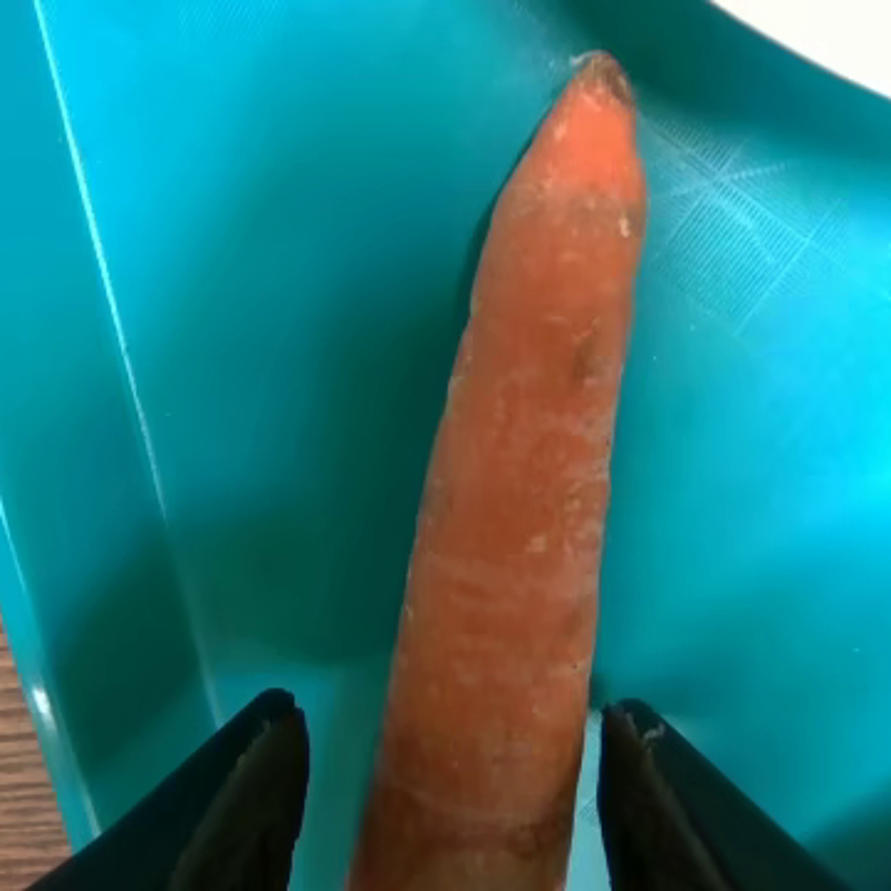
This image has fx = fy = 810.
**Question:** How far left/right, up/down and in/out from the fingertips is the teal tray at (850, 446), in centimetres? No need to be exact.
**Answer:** 5 cm to the right, then 3 cm up, then 2 cm forward

